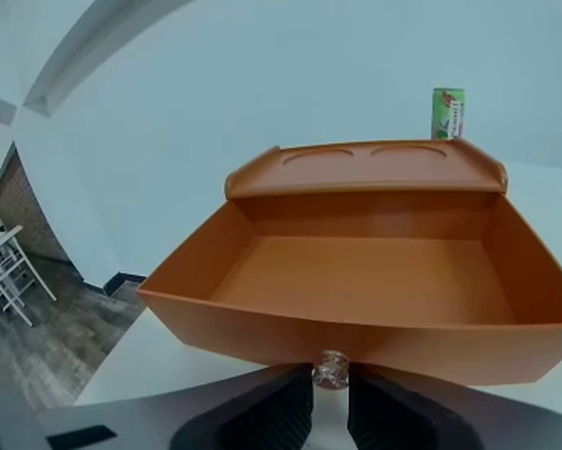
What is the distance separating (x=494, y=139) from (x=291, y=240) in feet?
2.256

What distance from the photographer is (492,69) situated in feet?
1.306

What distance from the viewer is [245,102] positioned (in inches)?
29.18

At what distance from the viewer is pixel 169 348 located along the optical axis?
0.548ft

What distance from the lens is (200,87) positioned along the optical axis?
775mm

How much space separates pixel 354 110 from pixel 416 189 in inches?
22.20

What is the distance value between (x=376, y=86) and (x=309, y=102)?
7.91 inches

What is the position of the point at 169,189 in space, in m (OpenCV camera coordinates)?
(-0.523, -0.168, 1.077)

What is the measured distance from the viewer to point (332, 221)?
210 millimetres

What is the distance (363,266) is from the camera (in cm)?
17.7

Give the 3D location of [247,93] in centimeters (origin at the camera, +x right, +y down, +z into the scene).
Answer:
(-12.0, -42.6, 72.5)

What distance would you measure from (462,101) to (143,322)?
1.747ft

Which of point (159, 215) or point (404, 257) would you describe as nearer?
point (404, 257)

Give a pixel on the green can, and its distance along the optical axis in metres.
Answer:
(450, 113), 0.304 metres

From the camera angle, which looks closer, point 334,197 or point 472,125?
point 334,197

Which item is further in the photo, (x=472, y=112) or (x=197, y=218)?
(x=197, y=218)

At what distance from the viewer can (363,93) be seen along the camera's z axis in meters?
0.589

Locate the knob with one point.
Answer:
(331, 369)

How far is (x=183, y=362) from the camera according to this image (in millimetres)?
152
